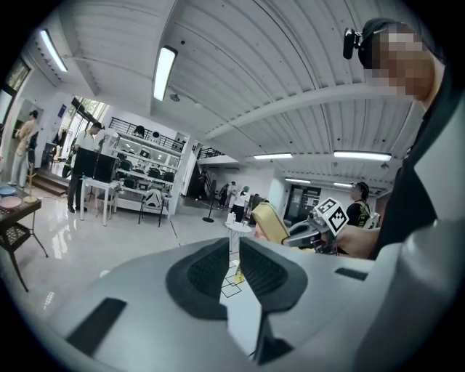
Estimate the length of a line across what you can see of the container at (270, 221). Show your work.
True span ~ 6.2 cm
Edges: (260, 229), (279, 218)
Apparent span = sqrt((279 - 260)**2 + (229 - 218)**2) = 22 px
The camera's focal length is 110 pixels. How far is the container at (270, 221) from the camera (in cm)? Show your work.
Depth = focal length * true span / apparent span = 110 * 6.2 / 22 = 31.0 cm
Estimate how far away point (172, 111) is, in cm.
237.9
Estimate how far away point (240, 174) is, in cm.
500.2
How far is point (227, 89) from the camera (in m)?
1.501
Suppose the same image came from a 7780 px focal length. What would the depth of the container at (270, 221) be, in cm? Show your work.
Depth = focal length * true span / apparent span = 7780 * 6.2 / 22 = 2192.5 cm
